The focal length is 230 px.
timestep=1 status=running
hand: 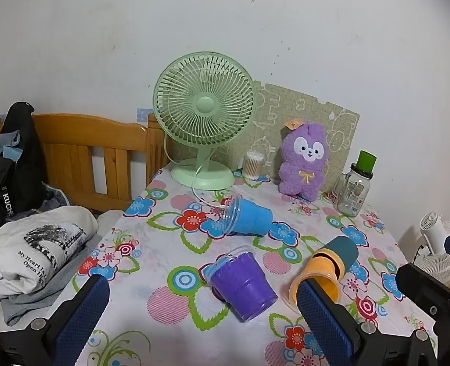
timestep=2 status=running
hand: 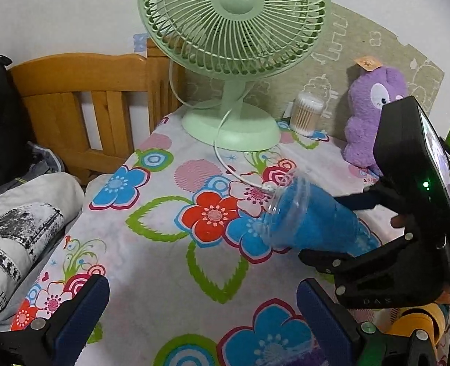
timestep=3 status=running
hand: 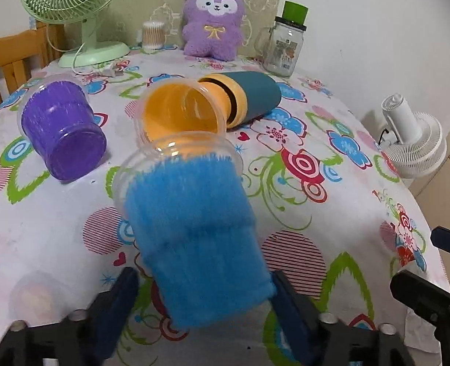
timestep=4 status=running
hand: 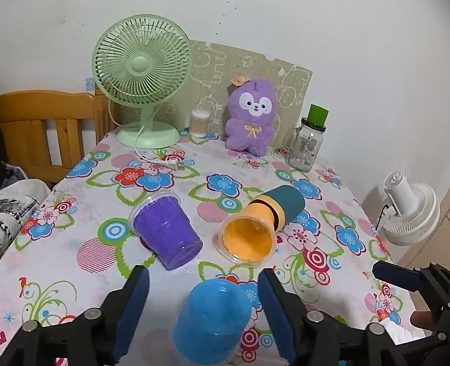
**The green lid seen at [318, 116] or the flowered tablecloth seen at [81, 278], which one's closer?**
flowered tablecloth

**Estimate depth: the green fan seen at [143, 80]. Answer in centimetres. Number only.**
41.0

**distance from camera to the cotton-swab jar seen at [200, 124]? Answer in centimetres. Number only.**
63.6

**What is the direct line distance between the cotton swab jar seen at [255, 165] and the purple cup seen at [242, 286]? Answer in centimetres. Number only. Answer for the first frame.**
44.8

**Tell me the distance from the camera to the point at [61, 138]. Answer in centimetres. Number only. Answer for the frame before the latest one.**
12.5

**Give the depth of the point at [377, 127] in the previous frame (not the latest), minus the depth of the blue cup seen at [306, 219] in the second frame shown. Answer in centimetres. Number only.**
57.9

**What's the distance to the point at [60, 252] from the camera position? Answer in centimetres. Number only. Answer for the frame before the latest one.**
11.6

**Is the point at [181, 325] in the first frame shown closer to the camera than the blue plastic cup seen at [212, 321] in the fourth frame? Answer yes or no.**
no

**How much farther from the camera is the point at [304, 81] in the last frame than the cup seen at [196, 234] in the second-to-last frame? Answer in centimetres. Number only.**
53.6

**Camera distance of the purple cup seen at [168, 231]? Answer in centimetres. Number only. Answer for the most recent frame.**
24.8

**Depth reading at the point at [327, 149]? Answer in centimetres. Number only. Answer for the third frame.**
27.7

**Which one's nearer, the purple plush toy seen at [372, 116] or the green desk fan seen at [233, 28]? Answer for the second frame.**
green desk fan

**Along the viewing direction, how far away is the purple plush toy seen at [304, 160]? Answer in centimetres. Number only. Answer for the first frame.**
58.6

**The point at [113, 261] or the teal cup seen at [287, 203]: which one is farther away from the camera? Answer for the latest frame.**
teal cup seen at [287, 203]

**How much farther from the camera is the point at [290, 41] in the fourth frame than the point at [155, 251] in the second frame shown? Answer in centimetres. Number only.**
36.6

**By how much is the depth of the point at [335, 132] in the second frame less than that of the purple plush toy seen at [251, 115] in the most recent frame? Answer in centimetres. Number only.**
13.1

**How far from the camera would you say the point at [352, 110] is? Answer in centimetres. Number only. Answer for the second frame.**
36.6

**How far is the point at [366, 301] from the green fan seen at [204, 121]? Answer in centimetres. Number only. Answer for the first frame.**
46.6

